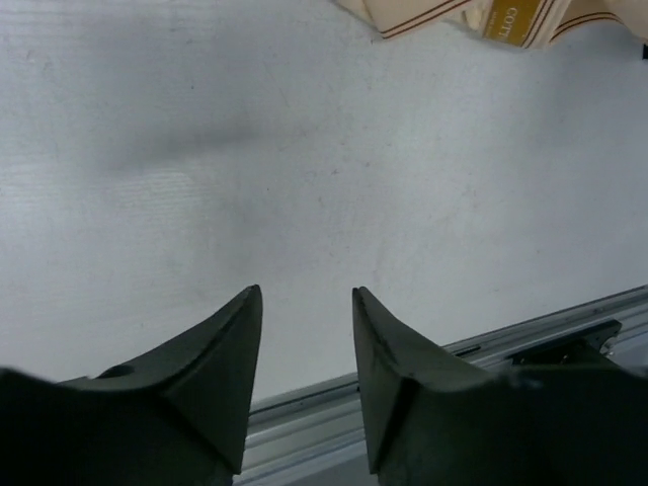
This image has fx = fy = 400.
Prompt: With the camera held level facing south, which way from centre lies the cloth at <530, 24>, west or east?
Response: West

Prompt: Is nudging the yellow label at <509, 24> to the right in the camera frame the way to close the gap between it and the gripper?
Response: No

